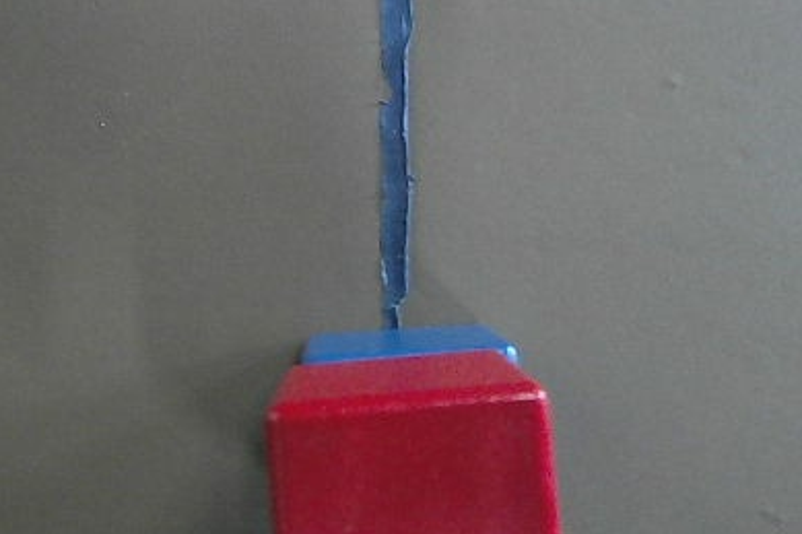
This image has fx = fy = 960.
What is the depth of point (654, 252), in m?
0.292
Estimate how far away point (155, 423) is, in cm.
27.1
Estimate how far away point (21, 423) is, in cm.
26.8
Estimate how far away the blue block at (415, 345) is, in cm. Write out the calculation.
True size ≈ 6.0 cm
Edge pixels: (306, 345), (512, 345)
Apparent size = 512 − 306 = 206 px
Depth = focal length × true size ÷ apparent size = 960 × 6.0 ÷ 206 = 28.0 cm
